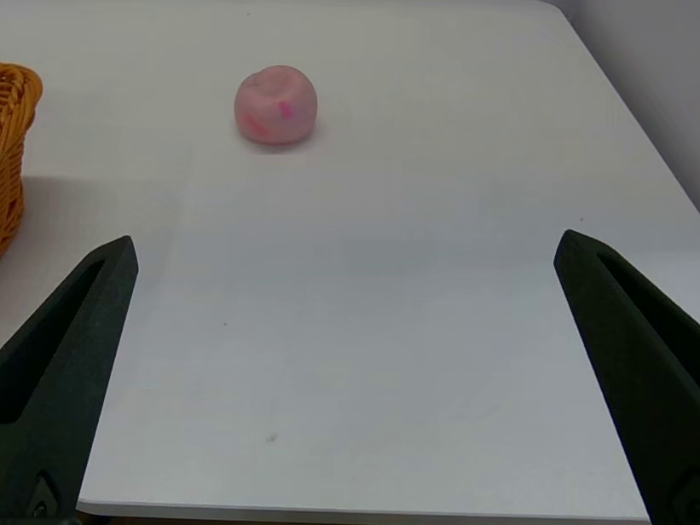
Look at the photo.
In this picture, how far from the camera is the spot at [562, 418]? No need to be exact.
26 cm
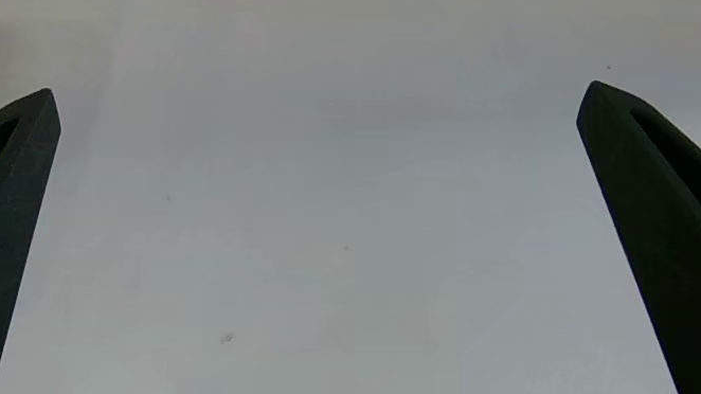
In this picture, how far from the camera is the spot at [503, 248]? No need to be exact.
29 cm
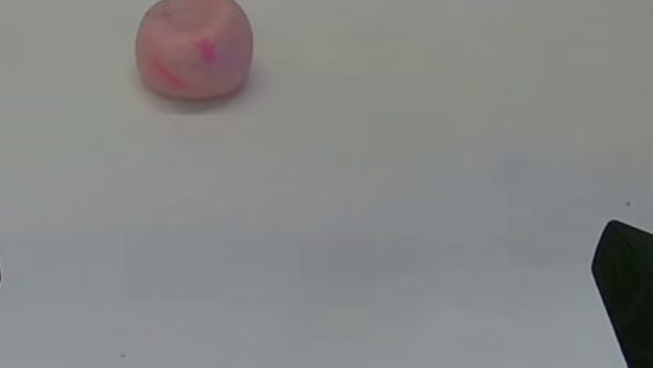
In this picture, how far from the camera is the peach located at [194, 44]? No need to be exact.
39 cm
